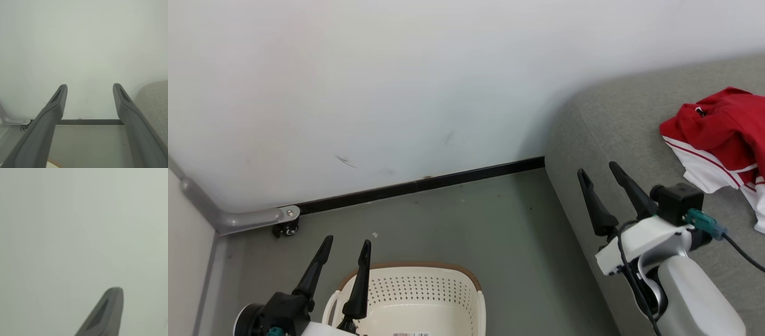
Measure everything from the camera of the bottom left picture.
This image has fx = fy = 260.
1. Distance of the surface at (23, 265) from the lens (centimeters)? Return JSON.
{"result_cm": 54.1}
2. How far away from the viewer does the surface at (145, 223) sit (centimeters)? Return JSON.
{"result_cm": 52.3}
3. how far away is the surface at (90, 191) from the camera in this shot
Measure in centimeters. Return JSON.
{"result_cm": 49.8}
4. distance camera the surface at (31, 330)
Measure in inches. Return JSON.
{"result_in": 23.3}
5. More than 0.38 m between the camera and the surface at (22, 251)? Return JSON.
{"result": true}
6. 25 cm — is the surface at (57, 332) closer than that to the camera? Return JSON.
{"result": false}
